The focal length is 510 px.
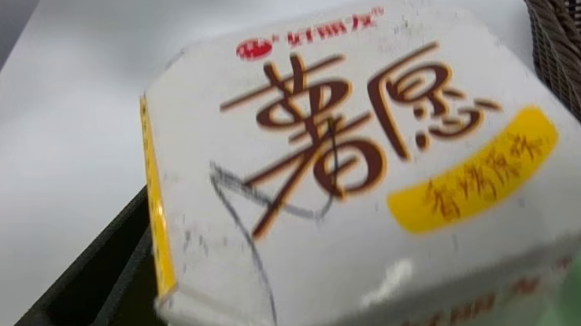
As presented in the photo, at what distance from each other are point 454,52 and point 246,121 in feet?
0.114

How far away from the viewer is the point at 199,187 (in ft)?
0.223

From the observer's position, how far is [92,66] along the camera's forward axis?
456 millimetres

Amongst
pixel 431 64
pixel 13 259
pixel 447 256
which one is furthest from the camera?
pixel 13 259

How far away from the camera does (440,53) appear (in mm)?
80

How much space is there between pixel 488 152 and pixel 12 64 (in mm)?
488

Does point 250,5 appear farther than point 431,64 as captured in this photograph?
Yes

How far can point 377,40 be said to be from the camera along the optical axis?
85mm

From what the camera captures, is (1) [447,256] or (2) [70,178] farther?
(2) [70,178]

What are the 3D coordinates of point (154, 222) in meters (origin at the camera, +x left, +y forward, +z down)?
(0.017, 0.067, 0.008)

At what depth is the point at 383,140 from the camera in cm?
6.9

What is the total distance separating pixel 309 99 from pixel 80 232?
0.302 metres

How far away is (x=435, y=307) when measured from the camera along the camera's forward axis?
59mm

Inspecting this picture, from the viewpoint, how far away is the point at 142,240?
0.094m

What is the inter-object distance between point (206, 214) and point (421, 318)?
0.029 meters

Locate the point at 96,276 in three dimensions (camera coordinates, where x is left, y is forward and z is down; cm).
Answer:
(3.2, 8.8, 1.9)

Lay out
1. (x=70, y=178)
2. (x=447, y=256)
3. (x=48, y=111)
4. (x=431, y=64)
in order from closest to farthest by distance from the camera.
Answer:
(x=447, y=256)
(x=431, y=64)
(x=70, y=178)
(x=48, y=111)

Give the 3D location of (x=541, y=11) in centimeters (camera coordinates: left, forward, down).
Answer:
(-14.0, 27.4, -8.5)

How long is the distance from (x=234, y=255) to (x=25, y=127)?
1.329ft

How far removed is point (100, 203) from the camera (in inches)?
13.93

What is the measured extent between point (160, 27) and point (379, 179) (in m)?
0.455

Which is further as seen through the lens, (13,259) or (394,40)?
(13,259)

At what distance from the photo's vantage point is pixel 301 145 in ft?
0.231
